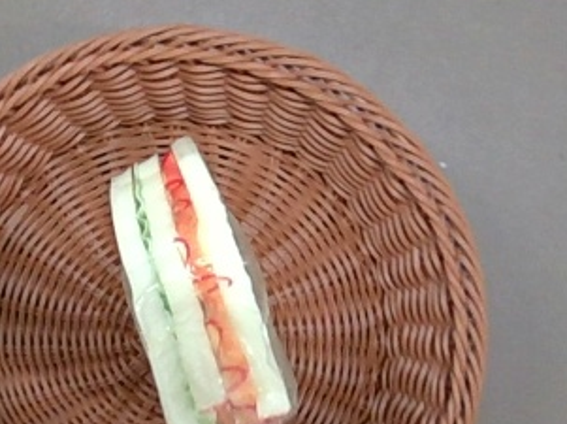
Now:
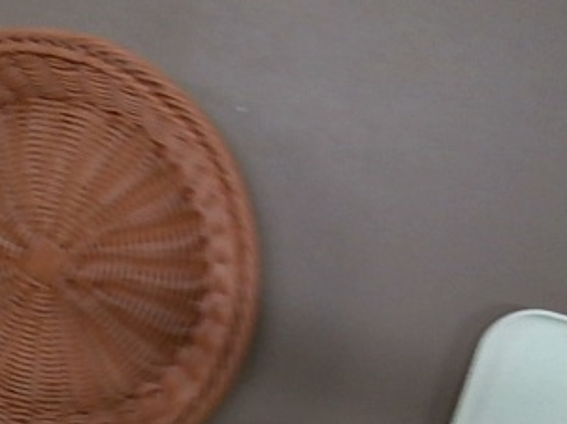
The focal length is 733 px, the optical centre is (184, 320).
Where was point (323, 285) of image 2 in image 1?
[510, 387]
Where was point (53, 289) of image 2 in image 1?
hidden
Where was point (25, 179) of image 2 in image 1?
hidden
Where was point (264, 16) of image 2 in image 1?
[484, 51]
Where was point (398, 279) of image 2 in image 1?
out of view
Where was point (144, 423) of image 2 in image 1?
out of view
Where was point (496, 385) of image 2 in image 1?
out of view
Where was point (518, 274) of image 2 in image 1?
out of view
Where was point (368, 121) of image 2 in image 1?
out of view
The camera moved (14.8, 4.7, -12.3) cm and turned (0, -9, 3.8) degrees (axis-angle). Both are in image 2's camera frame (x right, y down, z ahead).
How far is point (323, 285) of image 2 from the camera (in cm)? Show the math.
Match in image 1: (510, 387)
Lens distortion: small
Corrected for the turn = (510, 387) rotated by (0, 9, -3.8) degrees = (664, 365)
Shift in x = 664 − 323 = 341 px
Pixels from centre = 664 − 184 = 480 px
Depth = (focal length × move right − pixels from centre × move ahead) / shift = (733 × 14.8 − 480 × (-12.3)) / 341 = (10848.4 − (-5904)) / 341 = 16752.4 / 341 = 49.1 cm
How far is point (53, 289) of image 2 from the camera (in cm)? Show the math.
Match in image 1: hidden, so can't triangulate
Depth by eye ≈ 50.5 cm
